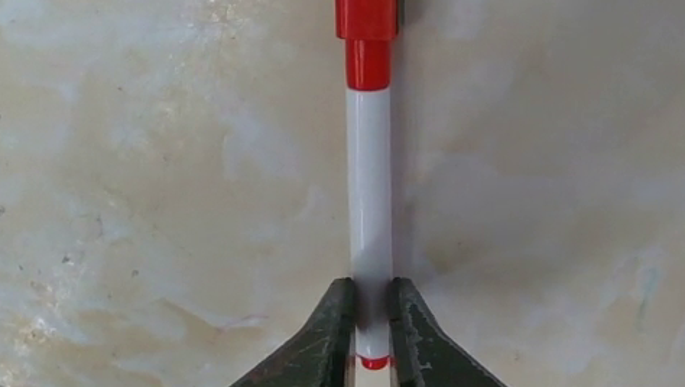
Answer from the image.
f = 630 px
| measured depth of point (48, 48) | 5.6 in |
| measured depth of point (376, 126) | 5.2 in |
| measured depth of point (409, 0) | 5.0 in |
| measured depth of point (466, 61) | 5.1 in |
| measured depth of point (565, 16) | 4.8 in |
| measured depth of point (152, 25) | 5.4 in |
